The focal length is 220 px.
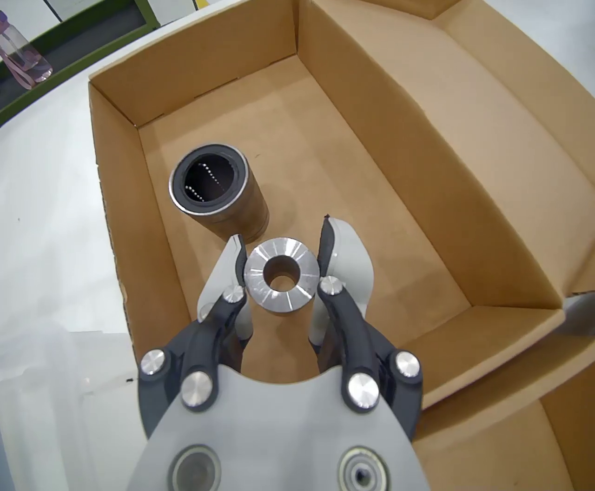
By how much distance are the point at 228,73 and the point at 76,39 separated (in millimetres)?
900

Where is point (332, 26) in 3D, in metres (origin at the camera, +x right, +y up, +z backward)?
(0.034, 0.164, -0.164)

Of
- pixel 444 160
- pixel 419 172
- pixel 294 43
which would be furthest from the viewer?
pixel 294 43

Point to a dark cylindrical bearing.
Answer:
[219, 190]

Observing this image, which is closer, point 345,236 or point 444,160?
point 345,236

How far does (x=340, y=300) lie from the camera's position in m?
0.083

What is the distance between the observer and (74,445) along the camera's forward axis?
0.262 ft

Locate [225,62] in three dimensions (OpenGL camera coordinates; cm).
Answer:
(-6.4, 17.5, -21.8)

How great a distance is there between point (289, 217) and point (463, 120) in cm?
13.8

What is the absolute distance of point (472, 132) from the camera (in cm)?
13.0

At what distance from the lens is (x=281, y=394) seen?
5.6 cm

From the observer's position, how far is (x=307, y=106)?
218mm

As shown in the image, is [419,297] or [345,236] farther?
[419,297]

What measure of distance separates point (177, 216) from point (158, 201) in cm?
2.8

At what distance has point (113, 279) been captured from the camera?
0.199 metres

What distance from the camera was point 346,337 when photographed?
70 millimetres

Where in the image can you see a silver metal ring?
(282, 276)

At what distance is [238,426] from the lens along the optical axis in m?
0.050

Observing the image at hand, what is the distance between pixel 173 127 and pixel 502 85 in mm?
357
